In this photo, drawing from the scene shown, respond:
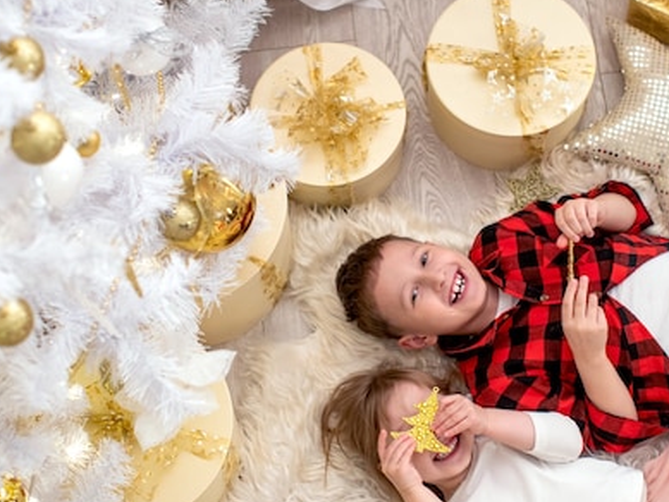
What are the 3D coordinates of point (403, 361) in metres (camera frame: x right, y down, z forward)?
(0.13, 0.20, 1.82)

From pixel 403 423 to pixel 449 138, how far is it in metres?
0.57

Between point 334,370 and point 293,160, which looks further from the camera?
point 334,370

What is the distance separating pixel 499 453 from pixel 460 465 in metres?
0.07

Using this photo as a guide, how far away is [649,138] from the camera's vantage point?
1811 millimetres

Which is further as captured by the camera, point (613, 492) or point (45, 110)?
point (613, 492)

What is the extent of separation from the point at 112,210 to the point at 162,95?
269mm

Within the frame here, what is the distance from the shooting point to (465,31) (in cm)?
180

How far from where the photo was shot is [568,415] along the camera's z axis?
166cm

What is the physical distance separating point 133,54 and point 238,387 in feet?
2.38

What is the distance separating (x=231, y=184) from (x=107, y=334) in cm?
30

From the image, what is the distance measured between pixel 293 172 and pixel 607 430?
0.70 m

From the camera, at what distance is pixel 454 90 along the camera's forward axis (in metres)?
1.77

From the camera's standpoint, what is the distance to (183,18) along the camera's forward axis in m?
1.53

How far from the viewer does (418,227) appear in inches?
73.5

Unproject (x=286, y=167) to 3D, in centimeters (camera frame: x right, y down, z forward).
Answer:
(-7, -11, 138)

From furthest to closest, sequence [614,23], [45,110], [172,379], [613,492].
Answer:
1. [614,23]
2. [613,492]
3. [172,379]
4. [45,110]

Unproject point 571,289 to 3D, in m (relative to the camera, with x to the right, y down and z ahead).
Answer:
(0.39, 0.06, 1.62)

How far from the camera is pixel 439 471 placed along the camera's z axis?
163 centimetres

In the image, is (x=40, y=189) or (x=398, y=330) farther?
(x=398, y=330)

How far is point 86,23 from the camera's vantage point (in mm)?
1094

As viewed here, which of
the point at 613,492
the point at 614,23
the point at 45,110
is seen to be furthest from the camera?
the point at 614,23

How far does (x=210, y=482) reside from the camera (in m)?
1.65
